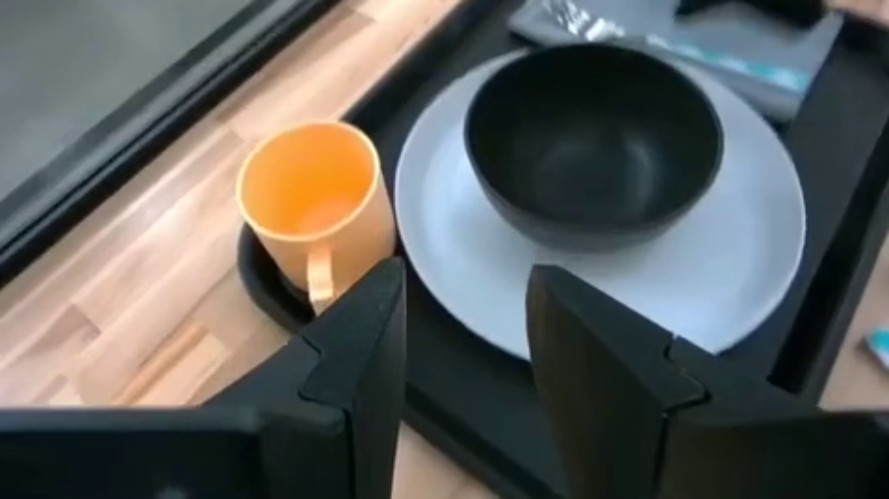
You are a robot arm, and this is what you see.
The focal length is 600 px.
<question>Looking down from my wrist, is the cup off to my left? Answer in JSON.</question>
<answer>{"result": true}</answer>
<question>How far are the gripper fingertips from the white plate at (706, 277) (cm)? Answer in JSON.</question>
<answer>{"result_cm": 31.6}</answer>
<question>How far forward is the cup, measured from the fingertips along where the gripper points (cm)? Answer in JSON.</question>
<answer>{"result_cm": 28.3}</answer>
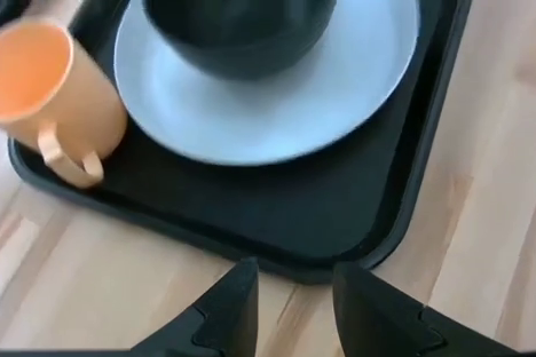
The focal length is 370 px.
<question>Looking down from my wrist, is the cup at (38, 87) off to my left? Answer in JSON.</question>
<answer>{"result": true}</answer>
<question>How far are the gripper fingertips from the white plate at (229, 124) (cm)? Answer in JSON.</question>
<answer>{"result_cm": 22.5}</answer>
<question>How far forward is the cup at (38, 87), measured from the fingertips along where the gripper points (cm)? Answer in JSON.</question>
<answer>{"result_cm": 20.9}</answer>
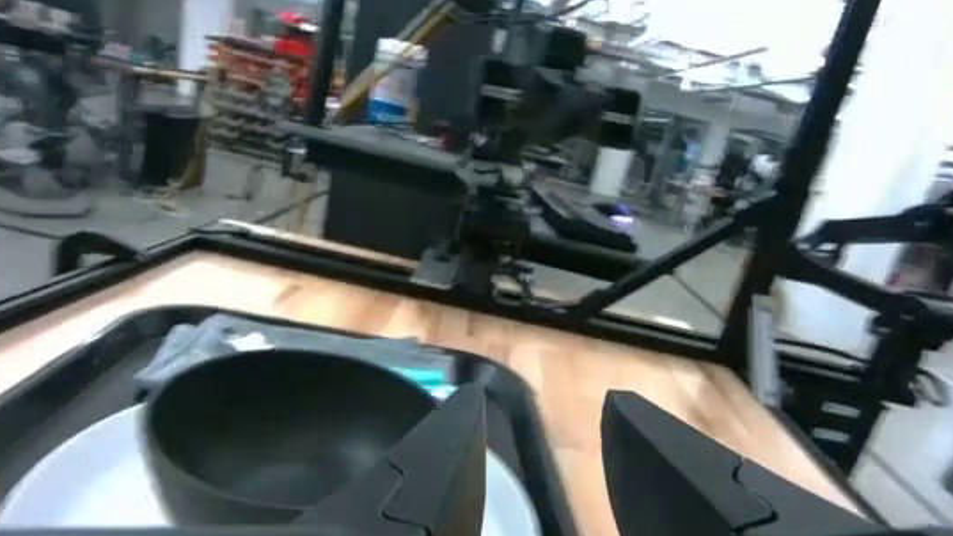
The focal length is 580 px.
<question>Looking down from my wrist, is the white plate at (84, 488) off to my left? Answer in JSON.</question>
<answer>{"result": true}</answer>
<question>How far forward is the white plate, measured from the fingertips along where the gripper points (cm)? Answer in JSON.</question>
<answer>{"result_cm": 11.3}</answer>
